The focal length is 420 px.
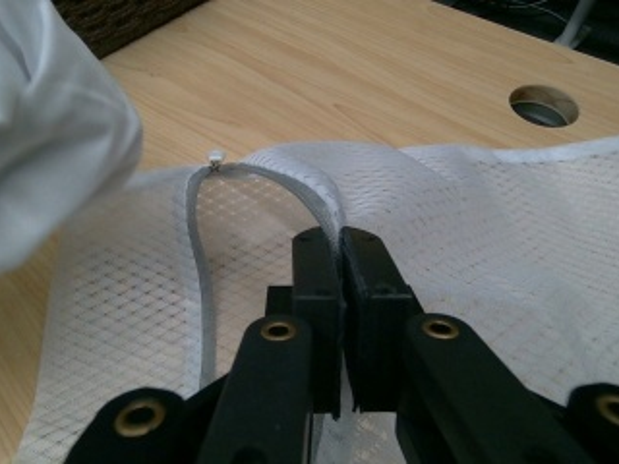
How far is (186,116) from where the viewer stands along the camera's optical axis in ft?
1.049

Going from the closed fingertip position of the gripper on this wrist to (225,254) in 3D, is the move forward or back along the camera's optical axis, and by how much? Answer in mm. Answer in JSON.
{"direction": "forward", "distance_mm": 112}

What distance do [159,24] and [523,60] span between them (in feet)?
1.067

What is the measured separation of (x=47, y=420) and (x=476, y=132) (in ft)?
1.030

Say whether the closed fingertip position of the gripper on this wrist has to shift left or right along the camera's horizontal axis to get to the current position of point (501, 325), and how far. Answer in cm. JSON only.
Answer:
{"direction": "right", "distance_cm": 9.1}

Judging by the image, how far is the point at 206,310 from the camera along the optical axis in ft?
0.687

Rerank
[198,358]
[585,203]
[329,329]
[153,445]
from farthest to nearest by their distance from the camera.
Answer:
[585,203] → [198,358] → [329,329] → [153,445]

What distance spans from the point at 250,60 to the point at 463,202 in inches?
8.68

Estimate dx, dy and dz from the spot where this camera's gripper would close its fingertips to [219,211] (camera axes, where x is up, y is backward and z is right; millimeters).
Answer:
(17, -113, -54)

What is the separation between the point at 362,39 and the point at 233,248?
0.252 metres

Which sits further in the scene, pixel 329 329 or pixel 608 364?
pixel 608 364

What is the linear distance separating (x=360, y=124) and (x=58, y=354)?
24.1 centimetres

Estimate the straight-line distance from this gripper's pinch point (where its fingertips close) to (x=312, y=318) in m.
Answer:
0.036

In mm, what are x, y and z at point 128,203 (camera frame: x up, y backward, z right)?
(15, -222, -97)

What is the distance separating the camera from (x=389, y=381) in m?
0.078

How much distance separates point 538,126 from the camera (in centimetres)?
31.1

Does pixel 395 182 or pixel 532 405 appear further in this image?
pixel 395 182

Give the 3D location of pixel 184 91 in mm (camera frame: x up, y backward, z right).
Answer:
(114, -337, -101)

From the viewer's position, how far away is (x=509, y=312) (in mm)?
218

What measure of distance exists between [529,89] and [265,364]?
0.358 meters

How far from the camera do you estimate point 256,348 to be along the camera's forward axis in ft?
0.216

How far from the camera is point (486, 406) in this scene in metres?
0.054

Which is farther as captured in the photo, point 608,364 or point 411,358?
point 608,364

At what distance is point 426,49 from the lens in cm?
36.7

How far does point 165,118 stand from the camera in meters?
0.318

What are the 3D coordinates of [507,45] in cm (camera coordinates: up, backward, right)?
(16.3, -36.9, 17.3)

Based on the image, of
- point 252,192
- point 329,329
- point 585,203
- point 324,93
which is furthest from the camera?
point 324,93
